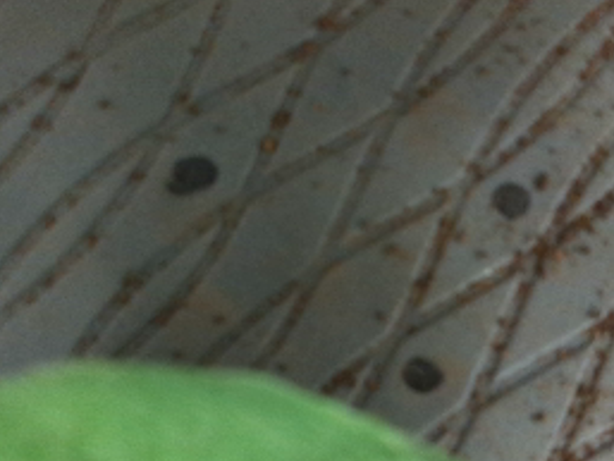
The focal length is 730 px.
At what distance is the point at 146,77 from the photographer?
70 mm

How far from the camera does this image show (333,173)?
2.77 inches

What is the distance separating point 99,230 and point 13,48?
18mm

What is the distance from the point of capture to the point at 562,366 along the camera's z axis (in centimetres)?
7.1

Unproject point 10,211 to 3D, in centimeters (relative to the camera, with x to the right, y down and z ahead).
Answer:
(-2.7, -0.2, 6.9)

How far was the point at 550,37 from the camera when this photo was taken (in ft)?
0.233

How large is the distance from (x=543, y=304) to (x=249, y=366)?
2.9cm

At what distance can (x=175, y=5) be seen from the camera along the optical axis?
0.230ft

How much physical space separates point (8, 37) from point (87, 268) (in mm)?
23

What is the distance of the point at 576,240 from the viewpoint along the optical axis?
2.79 inches

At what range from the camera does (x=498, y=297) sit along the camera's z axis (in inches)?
2.78

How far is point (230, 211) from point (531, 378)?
0.033 metres

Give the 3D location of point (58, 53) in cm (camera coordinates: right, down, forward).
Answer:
(-2.3, -1.6, 7.0)

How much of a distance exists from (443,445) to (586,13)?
0.045m

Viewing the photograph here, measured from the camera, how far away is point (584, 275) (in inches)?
2.79

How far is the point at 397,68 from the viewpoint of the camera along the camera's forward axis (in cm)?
7.1

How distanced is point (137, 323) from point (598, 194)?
0.046 m

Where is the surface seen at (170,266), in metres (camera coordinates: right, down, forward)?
(-0.013, 0.003, 0.070)
